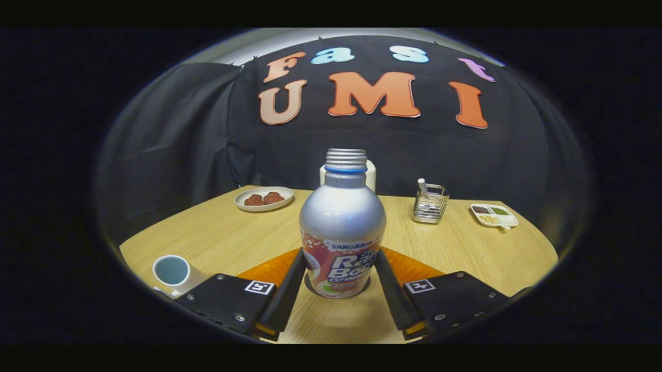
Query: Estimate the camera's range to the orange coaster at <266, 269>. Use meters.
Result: 0.099 meters
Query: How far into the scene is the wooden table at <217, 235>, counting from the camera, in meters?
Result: 0.332 meters
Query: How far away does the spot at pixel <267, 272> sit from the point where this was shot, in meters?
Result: 0.096 meters
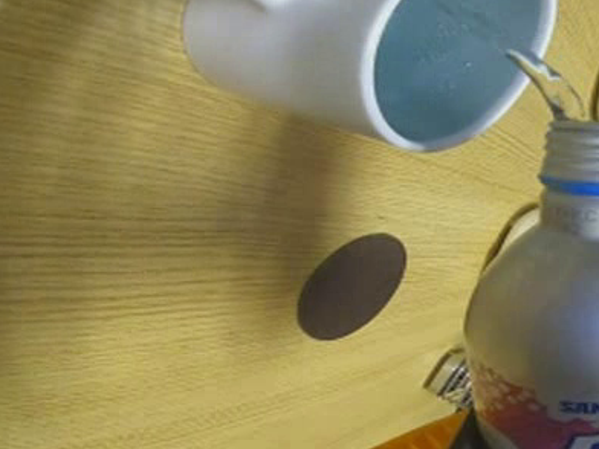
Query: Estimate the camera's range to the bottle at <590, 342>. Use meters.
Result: 0.083 meters
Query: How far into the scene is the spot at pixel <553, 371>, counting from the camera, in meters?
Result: 0.088 meters
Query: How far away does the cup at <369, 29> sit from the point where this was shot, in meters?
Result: 0.103 meters
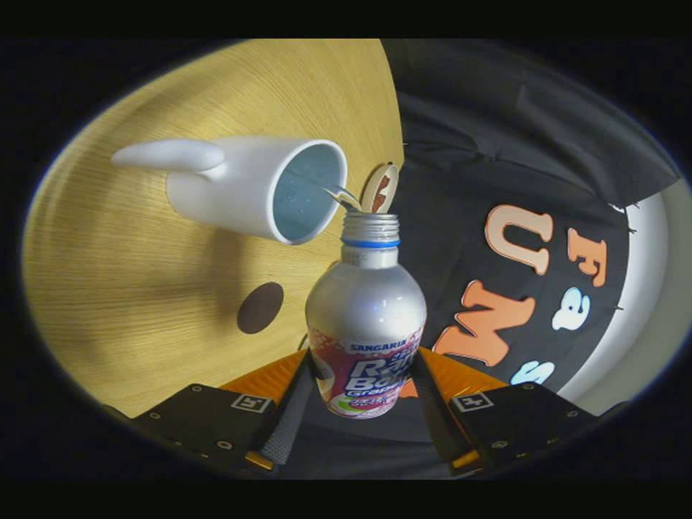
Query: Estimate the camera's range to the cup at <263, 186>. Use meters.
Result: 0.096 meters
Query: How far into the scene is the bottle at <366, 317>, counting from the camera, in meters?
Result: 0.098 meters
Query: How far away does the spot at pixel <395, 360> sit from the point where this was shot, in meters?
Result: 0.107 meters
